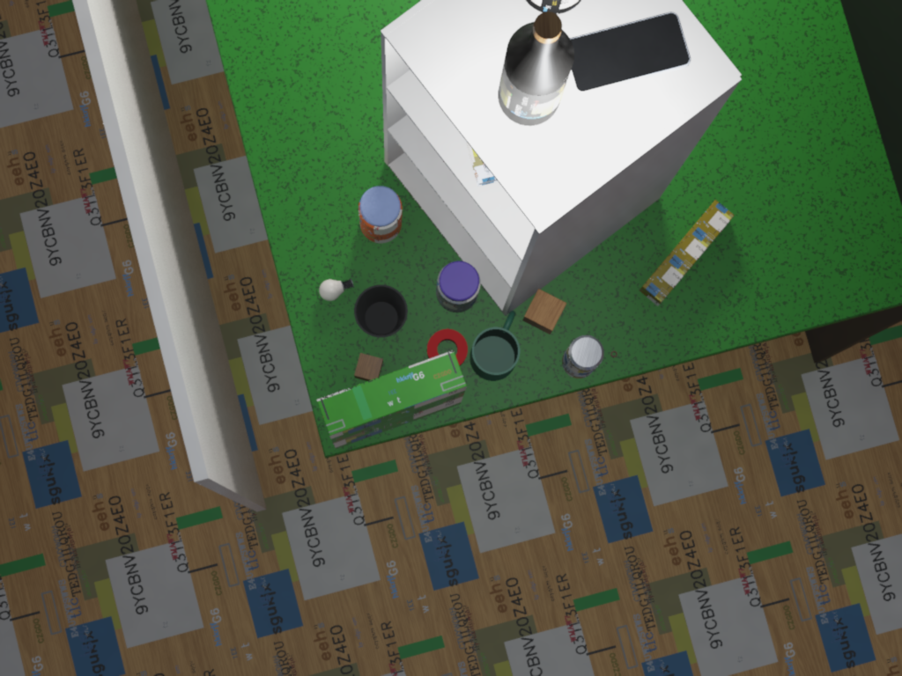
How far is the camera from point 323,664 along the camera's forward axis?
388.4cm

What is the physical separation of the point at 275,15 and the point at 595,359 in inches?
30.00

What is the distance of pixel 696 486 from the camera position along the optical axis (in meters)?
3.95

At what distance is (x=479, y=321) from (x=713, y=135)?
1.575 feet

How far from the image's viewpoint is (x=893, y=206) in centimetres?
313.1

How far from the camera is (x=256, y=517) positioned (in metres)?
3.92

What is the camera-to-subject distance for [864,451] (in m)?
3.96

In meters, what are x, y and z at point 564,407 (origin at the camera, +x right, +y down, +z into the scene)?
(0.227, 0.141, 3.959)

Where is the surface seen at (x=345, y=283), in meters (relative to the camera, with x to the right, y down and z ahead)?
(-0.164, -0.084, 3.069)

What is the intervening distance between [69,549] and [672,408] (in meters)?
1.23

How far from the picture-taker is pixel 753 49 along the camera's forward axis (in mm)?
3156

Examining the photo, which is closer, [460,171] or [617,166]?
[617,166]

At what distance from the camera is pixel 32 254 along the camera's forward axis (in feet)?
13.02

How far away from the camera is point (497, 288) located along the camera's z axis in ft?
10.13

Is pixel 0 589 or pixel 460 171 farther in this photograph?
pixel 0 589

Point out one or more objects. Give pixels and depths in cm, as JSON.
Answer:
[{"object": "block", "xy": [368, 367], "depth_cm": 304.0}, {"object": "box", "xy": [686, 253], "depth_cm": 306.6}]

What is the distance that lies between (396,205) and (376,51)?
31.7 centimetres

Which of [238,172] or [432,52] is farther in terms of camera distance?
[238,172]
